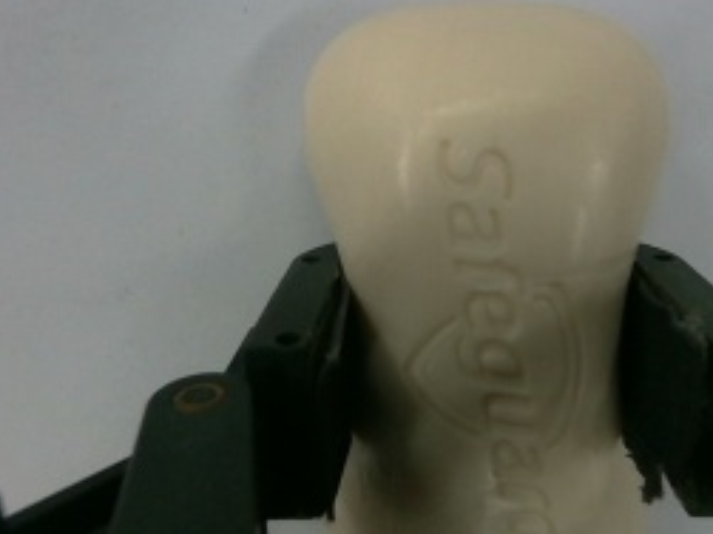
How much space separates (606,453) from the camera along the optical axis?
7.4cm

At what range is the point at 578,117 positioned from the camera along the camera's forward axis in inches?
2.53

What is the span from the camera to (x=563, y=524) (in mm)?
72

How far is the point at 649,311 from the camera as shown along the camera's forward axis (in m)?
0.069

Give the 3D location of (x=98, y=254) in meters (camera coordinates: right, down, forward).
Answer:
(-0.043, -0.002, 0.109)

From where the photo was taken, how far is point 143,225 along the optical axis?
108 mm

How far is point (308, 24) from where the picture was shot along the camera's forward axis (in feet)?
0.330

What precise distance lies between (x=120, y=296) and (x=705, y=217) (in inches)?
4.11

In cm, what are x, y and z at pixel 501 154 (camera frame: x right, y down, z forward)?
(1.6, -1.2, 6.4)

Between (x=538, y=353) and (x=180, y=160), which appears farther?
(x=180, y=160)

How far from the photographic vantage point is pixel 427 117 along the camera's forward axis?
0.212 ft

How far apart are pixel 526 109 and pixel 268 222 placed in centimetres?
5.2

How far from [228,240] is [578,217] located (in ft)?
0.205

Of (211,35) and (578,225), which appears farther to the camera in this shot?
(211,35)

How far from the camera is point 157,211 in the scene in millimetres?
107

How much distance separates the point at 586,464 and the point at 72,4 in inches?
3.97

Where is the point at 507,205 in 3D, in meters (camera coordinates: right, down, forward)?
(0.016, -0.007, 0.065)

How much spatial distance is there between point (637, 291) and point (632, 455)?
0.021 meters

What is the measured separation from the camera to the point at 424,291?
69 millimetres

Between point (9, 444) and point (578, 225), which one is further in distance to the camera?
point (9, 444)
